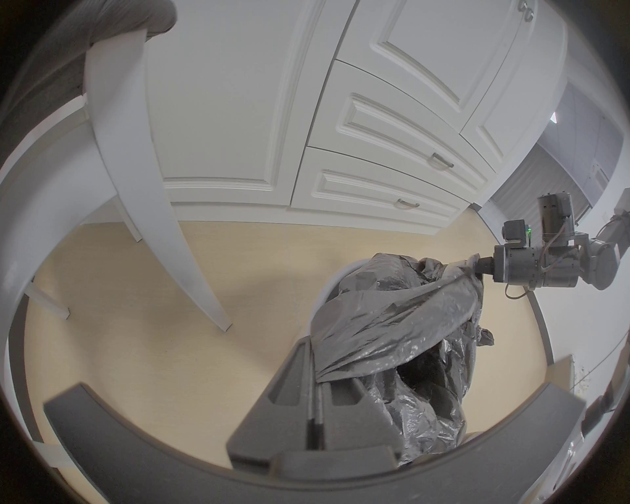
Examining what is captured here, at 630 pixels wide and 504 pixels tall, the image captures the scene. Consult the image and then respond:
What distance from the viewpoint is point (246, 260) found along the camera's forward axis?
429 mm

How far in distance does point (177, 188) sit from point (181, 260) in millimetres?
352

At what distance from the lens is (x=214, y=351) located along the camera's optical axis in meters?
0.288

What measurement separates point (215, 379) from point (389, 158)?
64.3cm

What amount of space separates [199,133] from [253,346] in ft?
1.472

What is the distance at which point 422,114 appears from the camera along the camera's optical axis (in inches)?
11.10

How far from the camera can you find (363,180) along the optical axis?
439mm

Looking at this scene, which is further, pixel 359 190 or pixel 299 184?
pixel 359 190

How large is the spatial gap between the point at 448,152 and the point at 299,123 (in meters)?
0.435

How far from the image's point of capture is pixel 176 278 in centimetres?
12.0

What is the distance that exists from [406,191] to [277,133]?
423mm

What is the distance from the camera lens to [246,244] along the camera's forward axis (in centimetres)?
45.6

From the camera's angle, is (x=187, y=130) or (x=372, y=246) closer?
(x=187, y=130)

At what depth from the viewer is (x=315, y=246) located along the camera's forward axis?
0.522 metres

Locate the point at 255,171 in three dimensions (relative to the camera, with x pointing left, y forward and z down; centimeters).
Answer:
(13.4, 35.7, -18.8)

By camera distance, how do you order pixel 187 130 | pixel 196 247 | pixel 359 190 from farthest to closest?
pixel 359 190
pixel 196 247
pixel 187 130

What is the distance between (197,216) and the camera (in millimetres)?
429

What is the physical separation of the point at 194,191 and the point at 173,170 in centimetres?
7.3

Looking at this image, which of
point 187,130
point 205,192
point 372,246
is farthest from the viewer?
point 372,246

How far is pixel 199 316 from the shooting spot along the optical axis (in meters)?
0.317

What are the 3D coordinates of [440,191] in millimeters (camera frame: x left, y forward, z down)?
(-462, 510, -224)

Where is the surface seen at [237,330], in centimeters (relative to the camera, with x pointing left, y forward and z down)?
(16.6, 32.9, 16.8)

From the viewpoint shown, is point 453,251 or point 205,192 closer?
point 205,192
